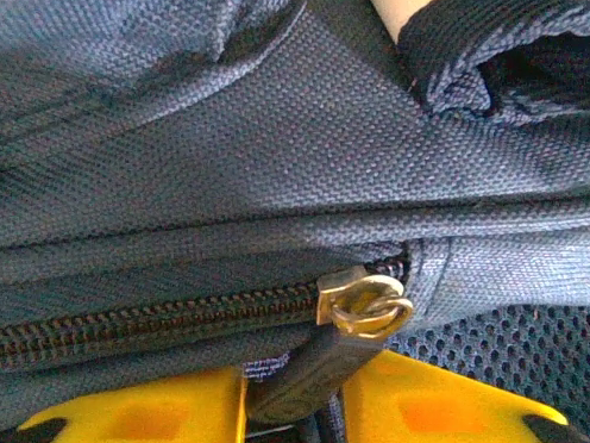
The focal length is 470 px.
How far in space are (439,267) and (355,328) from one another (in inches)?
0.77

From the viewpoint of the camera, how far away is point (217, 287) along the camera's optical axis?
0.076 m

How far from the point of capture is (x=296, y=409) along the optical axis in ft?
0.279

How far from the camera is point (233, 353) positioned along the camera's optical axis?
0.251 feet

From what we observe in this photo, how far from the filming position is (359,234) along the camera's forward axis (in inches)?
2.96

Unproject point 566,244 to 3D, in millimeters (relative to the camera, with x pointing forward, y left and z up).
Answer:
(84, -48, -4)

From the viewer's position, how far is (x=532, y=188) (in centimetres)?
8.0

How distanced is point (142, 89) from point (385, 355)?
0.201 ft

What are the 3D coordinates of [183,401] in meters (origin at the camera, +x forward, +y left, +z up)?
(0.070, 0.017, -0.027)

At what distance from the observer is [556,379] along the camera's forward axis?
0.180 meters

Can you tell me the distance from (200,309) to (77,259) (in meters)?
0.020

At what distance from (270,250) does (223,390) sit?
2.3 centimetres

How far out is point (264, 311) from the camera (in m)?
0.076

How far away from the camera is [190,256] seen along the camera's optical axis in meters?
0.076

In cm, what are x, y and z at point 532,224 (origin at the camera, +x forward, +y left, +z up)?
(8.1, -4.0, 0.0)

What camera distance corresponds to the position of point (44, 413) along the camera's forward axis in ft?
0.219

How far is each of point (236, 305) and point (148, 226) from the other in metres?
0.019
